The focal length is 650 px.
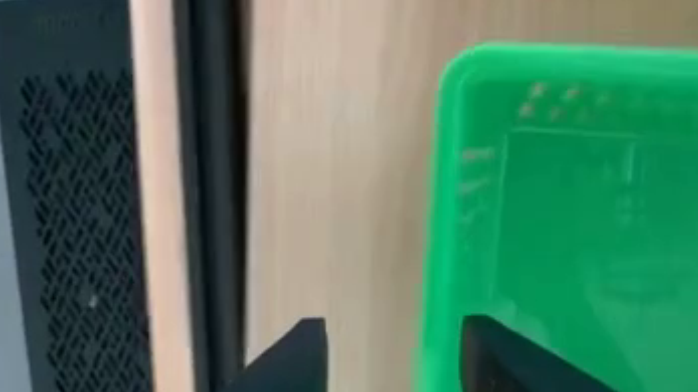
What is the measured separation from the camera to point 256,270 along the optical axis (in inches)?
8.40

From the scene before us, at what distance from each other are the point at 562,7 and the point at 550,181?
2.05 inches

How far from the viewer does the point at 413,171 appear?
0.201 meters

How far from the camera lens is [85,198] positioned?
0.558 m

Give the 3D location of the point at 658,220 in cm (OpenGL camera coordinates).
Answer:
(8.3, -0.7, -17.6)

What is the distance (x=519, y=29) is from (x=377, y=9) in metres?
0.042

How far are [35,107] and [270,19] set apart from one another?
0.431m

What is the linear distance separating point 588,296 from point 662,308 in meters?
0.020

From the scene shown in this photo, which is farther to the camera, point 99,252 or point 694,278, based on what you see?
point 99,252

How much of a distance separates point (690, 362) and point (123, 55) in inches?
19.05

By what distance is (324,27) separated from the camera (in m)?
0.204

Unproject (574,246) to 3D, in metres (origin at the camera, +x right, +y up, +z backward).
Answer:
(0.061, -0.014, -0.179)

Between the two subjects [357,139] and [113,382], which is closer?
[357,139]

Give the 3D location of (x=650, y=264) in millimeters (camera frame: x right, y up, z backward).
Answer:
(82, -19, -178)

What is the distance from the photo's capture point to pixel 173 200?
24.5cm

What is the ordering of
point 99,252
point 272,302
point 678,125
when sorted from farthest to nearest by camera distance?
point 99,252 → point 272,302 → point 678,125

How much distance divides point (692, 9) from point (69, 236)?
519 millimetres

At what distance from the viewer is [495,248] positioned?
181 millimetres

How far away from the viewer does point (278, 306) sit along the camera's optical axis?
0.213 meters

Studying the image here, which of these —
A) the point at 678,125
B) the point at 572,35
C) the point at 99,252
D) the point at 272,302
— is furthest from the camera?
the point at 99,252

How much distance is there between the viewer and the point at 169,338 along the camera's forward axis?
9.98 inches

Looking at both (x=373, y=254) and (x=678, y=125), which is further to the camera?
(x=373, y=254)

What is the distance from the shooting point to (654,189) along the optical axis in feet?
0.571
